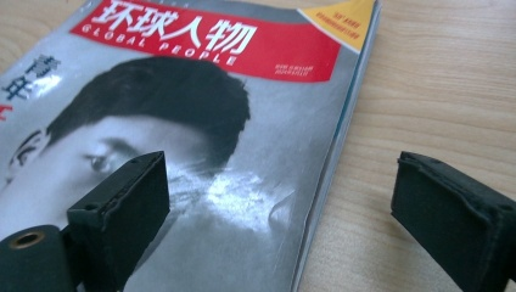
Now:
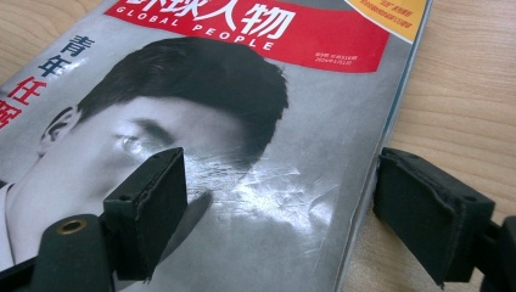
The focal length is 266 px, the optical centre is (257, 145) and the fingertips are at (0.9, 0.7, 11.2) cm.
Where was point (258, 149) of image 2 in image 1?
[222, 160]
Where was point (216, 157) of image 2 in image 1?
[182, 170]
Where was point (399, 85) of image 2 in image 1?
[348, 93]
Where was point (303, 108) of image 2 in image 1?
[264, 119]
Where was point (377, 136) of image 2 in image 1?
[328, 142]
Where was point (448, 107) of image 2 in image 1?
[397, 109]
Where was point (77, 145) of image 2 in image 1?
[46, 168]
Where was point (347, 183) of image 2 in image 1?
[303, 187]
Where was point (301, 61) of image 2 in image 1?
[262, 74]
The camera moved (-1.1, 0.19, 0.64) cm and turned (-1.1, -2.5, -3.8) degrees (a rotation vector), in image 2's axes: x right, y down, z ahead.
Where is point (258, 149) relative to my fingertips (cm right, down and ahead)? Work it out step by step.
In image 1: (222, 160)
Lens distortion: small
Without the rotation = (222, 160) rotated by (1.1, 2.5, 3.8) degrees = (233, 153)
Disparity in x = 233 - 258 = -25 px
Pixels from centre = 233 - 257 = -24 px
Depth = (focal length · move right - pixels from centre · move ahead) / disparity = (266 · (-1.1) - (-24) · 0.64) / (-25) = (-292.6 - (-15.36)) / (-25) = -277.24 / (-25) = 11.1 cm
Right of the camera = (x - centre x) · depth / focal length = (258 - 257) · 11.1 / 266 = 0.0 cm
Down from the camera = (y - centre y) · depth / focal length = (149 - 145) · 11.1 / 266 = 0.2 cm
From the fingertips = (right, down, depth) - fingertips = (0.0, 0.2, 11.1) - (0.9, 0.7, 11.2) = (-0.9, -0.5, -0.1) cm
Would closing now pinch that exact spot? yes
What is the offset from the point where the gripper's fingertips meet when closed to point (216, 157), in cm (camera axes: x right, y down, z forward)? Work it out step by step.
In image 1: (182, 170)
Lens distortion: small
Without the rotation = (182, 170) rotated by (1.1, 2.5, 3.8) degrees = (193, 160)
Disparity in x = 193 - 216 = -23 px
Pixels from centre = 193 - 257 = -64 px
Depth = (focal length · move right - pixels from centre · move ahead) / disparity = (266 · (-1.1) - (-64) · 0.64) / (-23) = (-292.6 - (-40.96)) / (-23) = -251.64 / (-23) = 10.9 cm
Right of the camera = (x - centre x) · depth / focal length = (216 - 257) · 10.9 / 266 = -1.7 cm
Down from the camera = (y - centre y) · depth / focal length = (157 - 145) · 10.9 / 266 = 0.5 cm
From the fingertips = (right, down, depth) - fingertips = (-1.7, 0.5, 10.9) - (0.9, 0.7, 11.2) = (-2.6, -0.2, -0.3) cm
Would closing now pinch that exact spot? maybe
